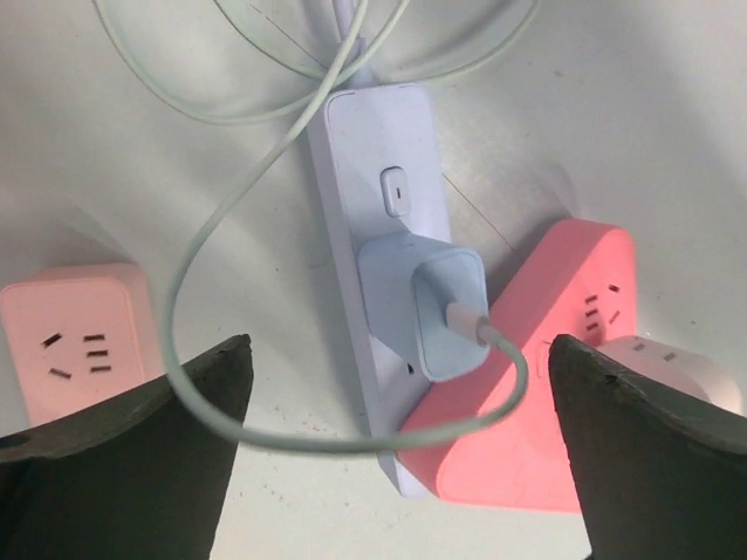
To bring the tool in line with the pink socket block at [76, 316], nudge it left.
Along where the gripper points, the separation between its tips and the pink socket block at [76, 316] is 2.8 centimeters.
